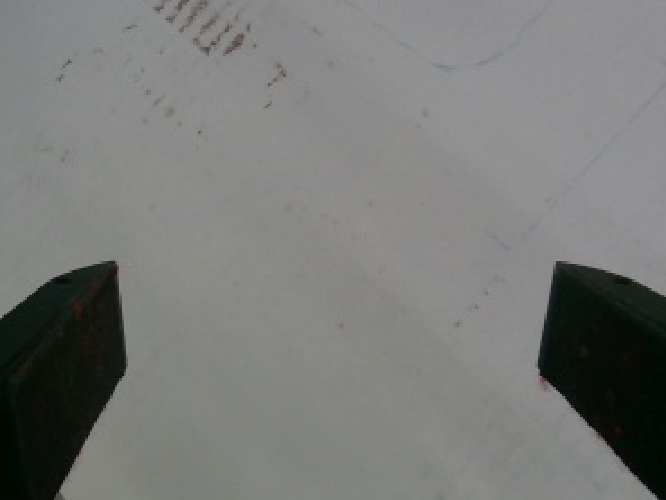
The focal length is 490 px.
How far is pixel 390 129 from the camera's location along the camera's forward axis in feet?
0.849

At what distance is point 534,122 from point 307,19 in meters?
0.133

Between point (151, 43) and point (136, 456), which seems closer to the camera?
point (136, 456)

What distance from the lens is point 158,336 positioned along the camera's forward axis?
241 mm

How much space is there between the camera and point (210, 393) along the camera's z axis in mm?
235

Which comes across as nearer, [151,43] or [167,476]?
[167,476]

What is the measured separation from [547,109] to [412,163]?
0.237 ft

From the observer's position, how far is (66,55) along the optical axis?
272 millimetres

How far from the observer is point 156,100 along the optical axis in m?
0.264

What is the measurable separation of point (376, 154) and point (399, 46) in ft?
0.205

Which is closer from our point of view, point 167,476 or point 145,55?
point 167,476

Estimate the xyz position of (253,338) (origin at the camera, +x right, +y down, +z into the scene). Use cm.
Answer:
(-4.0, 4.4, 23.9)

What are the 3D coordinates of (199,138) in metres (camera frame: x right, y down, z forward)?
(-0.073, -0.060, 0.259)

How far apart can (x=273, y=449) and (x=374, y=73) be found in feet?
0.652

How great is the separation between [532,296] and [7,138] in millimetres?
292

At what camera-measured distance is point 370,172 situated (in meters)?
0.254

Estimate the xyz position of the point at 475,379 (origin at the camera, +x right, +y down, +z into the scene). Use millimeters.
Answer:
(65, 60, 232)

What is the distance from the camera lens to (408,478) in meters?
0.223

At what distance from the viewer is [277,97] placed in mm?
264

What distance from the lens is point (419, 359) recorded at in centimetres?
23.5

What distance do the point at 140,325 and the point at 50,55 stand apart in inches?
6.68
